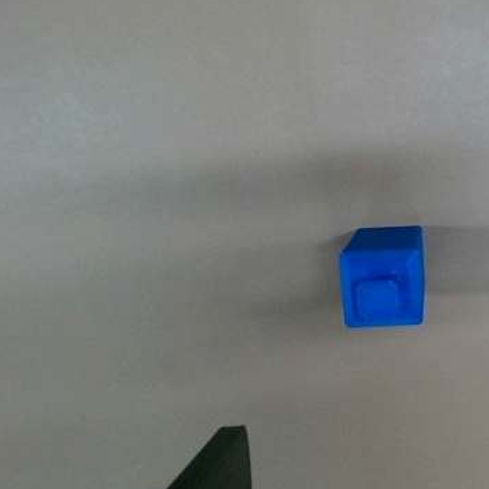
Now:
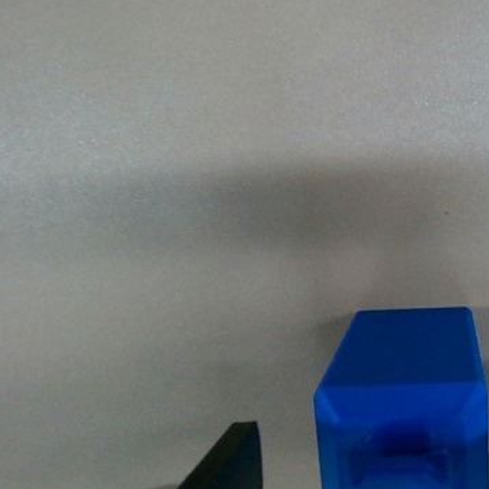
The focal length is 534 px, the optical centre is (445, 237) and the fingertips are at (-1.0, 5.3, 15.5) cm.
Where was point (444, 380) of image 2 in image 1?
[400, 249]
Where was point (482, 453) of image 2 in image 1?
[418, 281]
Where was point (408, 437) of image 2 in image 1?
[383, 272]
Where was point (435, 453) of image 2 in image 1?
[395, 279]
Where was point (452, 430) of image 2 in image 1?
[402, 269]
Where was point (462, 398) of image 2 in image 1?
[407, 255]
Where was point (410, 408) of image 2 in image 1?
[384, 260]
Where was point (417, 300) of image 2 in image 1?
[392, 222]
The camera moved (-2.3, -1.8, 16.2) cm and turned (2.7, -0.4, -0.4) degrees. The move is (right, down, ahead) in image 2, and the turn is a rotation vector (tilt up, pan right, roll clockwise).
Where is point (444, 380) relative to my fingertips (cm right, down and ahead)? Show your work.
In image 1: (400, 249)
Lens distortion: small
Without the rotation = (400, 249) rotated by (-2.7, 0.4, 0.4) degrees = (403, 274)
Disparity in y = 274 − 380 = -106 px
Pixels from centre = 274 − 237 = 37 px
Depth = (focal length × move down − pixels from centre × move ahead) ÷ disparity = (534 × (-1.8) − 37 × 16.2) ÷ (-106) = (-961.2 − 599.4) ÷ (-106) = -1560.6 ÷ (-106) = 14.7 cm
Right of the camera = (x − centre x) × depth ÷ focal length = (444 − 445) × 14.7 ÷ 534 = 0.0 cm
Down from the camera = (y − centre y) × depth ÷ focal length = (380 − 237) × 14.7 ÷ 534 = 3.9 cm
From the fingertips = (right, down, depth) − fingertips = (0.0, 3.9, 14.7) − (-1.0, 5.3, 15.5) = (1.0, -1.4, -0.8) cm
Between the fingers? maybe
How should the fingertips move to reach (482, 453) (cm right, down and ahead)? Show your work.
In image 1: (418, 281)
Lens distortion: small
Without the rotation = (418, 281) rotated by (-2.7, 0.4, 0.4) degrees = (421, 306)
Disparity in y = 306 − 453 = -147 px
Pixels from centre = 306 − 237 = 69 px
Depth = (focal length × move down − pixels from centre × move ahead) ÷ disparity = (534 × (-1.8) − 69 × 16.2) ÷ (-147) = (-961.2 − 1117.8) ÷ (-147) = -2079 ÷ (-147) = 14.1 cm
Right of the camera = (x − centre x) × depth ÷ focal length = (482 − 445) × 14.1 ÷ 534 = 1.0 cm
Down from the camera = (y − centre y) × depth ÷ focal length = (453 − 237) × 14.1 ÷ 534 = 5.7 cm
From the fingertips = (right, down, depth) − fingertips = (1.0, 5.7, 14.1) − (-1.0, 5.3, 15.5) = (2.0, 0.4, -1.4) cm
Between the fingers? yes
